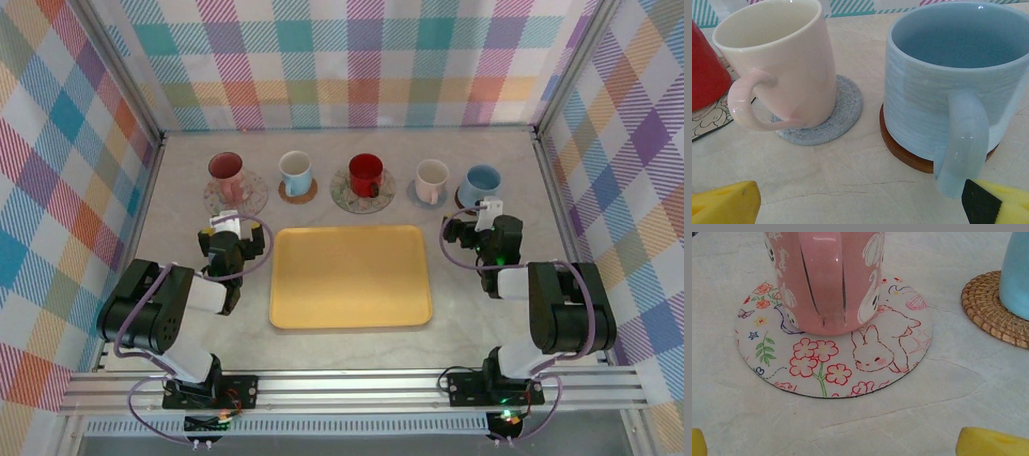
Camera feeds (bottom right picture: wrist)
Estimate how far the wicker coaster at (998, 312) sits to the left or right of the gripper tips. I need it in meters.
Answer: right: 0.144 m
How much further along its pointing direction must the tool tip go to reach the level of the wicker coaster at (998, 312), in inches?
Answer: 5.3 in
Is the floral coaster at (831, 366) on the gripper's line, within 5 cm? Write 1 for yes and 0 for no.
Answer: 1
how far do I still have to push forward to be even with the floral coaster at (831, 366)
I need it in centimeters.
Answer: 9.6 cm
